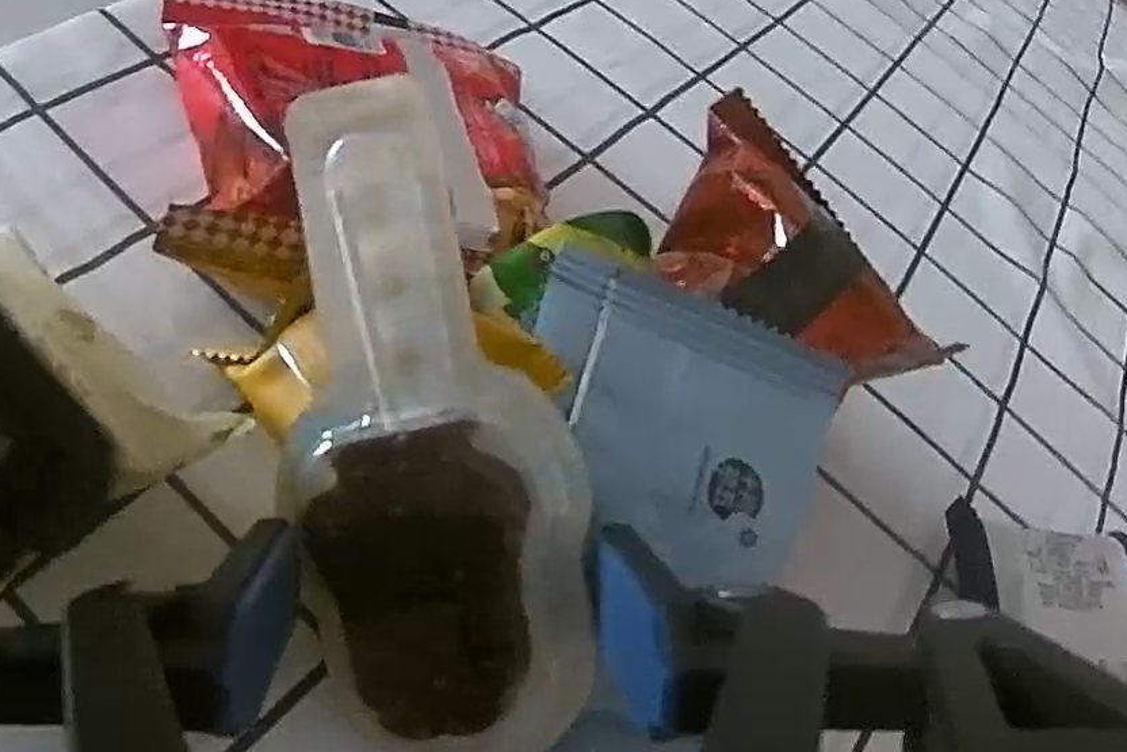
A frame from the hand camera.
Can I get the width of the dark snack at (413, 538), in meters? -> 0.027 meters
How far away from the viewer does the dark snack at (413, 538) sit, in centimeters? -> 13.7 centimeters
